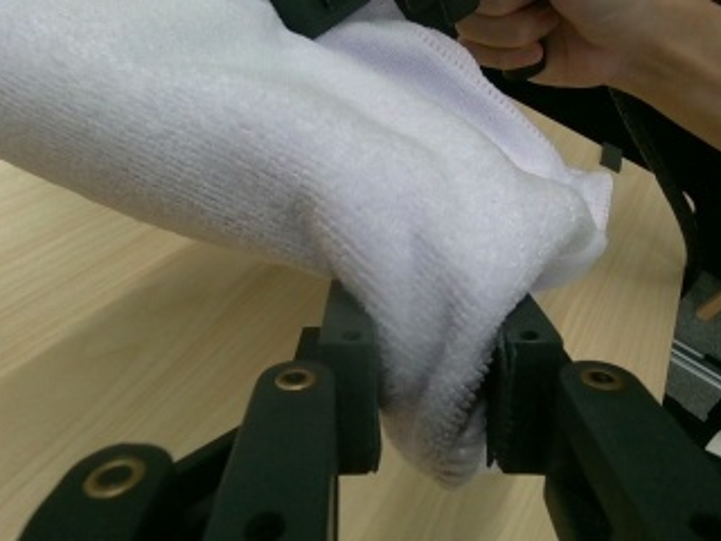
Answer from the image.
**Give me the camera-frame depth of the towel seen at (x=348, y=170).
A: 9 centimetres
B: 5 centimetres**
A

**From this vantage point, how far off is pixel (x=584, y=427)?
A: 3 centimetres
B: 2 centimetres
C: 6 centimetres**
C

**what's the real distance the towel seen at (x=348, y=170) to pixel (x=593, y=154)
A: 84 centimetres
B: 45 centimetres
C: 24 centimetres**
B

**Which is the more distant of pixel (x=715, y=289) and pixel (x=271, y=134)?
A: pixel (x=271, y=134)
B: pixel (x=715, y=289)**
B

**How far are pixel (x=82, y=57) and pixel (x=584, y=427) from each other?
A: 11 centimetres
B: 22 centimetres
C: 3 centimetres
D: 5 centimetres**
A

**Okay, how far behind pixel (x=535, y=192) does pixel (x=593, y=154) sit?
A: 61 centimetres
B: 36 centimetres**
B

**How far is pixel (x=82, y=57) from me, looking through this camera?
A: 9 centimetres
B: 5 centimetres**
A

